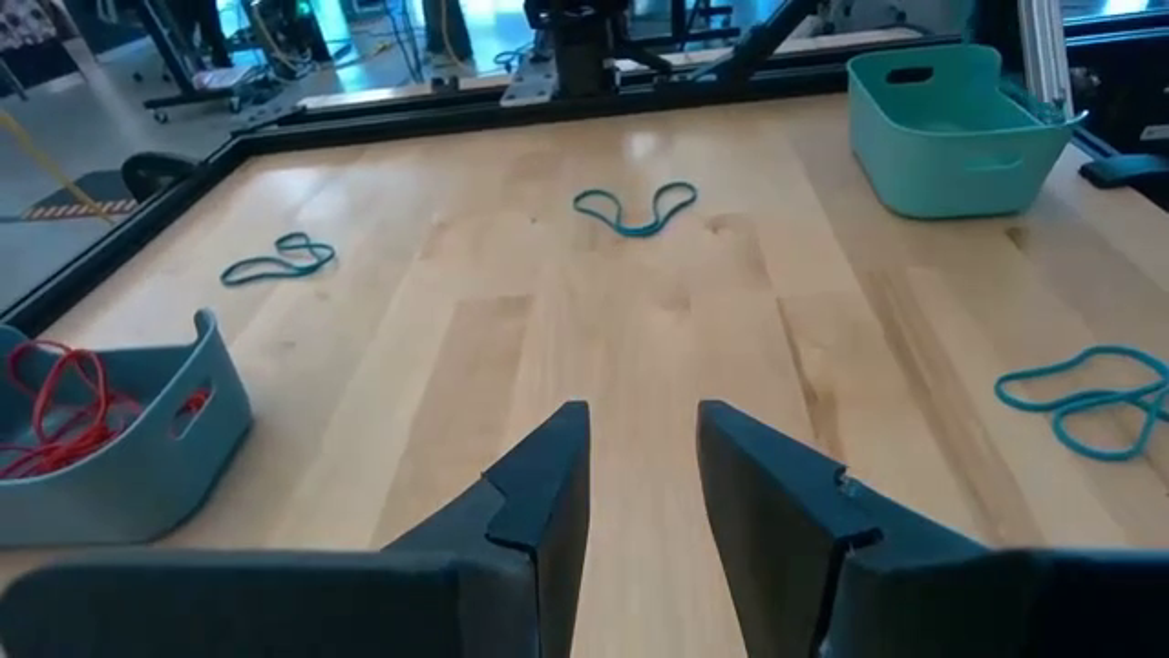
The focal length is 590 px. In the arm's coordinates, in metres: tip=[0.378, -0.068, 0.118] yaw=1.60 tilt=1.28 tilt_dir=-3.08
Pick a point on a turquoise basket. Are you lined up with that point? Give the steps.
Turquoise basket: at (956, 152)
Going straight down, the gripper lands: below the picture
Error right in the picture ≈ 0.190 m
Error up in the picture ≈ 0.251 m
Picture right, in the arm's axes = (cos(yaw), sin(yaw)) = (cos(1.60), sin(1.60)) = (-0.029, 1.000)
Picture up, in the arm's axes = (-sin(yaw), cos(yaw)) = (-1.000, -0.029)
Move = error right × picture right + error up × picture up = 0.190 × (-0.029, 1.000) + 0.251 × (-1.000, -0.029) = (-0.257, 0.183) m
Target = tip + move = (0.378, -0.068) + (-0.257, 0.183) = (0.121, 0.115) m
Distance to move = √((-0.257)² + 0.183²) = 0.315 m
Lined up (within 0.02 m)? 0.315 ≥ 0.02, so no
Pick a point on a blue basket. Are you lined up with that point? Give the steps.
Blue basket: at (119, 496)
Going straight down, the gripper lands: below the picture
Error right in the picture ≈ -0.208 m
Error up in the picture ≈ 0.070 m
Picture right, in the arm's axes = (cos(yaw), sin(yaw)) = (cos(1.60), sin(1.60)) = (-0.029, 1.000)
Picture up, in the arm's axes = (-sin(yaw), cos(yaw)) = (-1.000, -0.029)
Move = error right × picture right + error up × picture up = -0.208 × (-0.029, 1.000) + 0.070 × (-1.000, -0.029) = (-0.064, -0.210) m
Target = tip + move = (0.378, -0.068) + (-0.064, -0.210) = (0.314, -0.278) m
Distance to move = √((-0.064)² + (-0.210)²) = 0.220 m
Lined up (within 0.02 m)? 0.220 ≥ 0.02, so no
